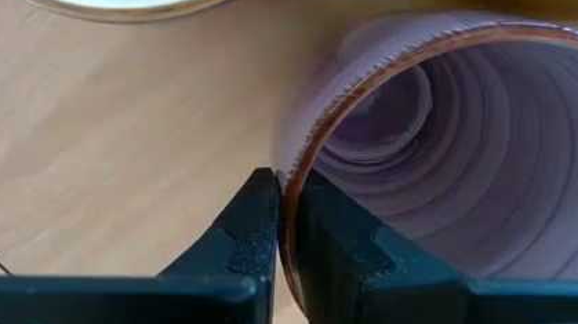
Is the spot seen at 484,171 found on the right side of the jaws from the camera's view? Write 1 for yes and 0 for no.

1

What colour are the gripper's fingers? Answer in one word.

Black

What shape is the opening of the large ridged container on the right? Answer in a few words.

Round, like a circle

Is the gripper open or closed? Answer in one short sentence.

The gripper is closed on the rim of a cup-like object.

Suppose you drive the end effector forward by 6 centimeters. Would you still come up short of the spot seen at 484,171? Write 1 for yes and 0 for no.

0

